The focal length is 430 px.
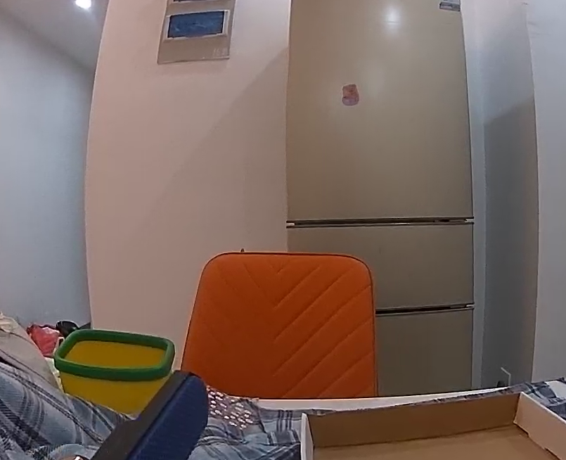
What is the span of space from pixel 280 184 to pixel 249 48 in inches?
22.78

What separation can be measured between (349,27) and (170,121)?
85.9 centimetres

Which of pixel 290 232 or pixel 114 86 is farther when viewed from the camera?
pixel 114 86

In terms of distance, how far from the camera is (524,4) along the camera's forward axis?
3.791 ft

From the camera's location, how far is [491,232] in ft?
5.029

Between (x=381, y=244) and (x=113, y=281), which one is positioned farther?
(x=113, y=281)

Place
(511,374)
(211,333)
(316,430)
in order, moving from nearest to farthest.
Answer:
1. (316,430)
2. (211,333)
3. (511,374)

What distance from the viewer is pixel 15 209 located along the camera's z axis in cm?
268.7

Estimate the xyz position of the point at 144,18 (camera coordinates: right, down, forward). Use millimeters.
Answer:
(-661, -920, 1696)

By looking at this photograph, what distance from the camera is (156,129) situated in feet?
5.554

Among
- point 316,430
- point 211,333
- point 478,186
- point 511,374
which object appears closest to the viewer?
point 316,430

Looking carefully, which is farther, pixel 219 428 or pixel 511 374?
pixel 511 374

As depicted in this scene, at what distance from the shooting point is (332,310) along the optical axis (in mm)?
707

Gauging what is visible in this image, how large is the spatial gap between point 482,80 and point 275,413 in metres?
1.606

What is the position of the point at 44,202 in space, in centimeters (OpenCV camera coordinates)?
(-187.0, -22.1, 297.9)

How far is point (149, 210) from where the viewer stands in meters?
1.700

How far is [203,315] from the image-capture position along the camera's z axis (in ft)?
2.599

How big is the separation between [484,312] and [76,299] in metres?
3.048

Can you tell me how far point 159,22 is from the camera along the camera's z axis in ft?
5.545

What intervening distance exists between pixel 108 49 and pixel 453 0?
4.701 ft

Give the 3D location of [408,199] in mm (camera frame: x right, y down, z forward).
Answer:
(331, -83, 1116)

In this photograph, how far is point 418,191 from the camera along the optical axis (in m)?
1.114

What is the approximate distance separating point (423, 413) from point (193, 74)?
1.610 meters
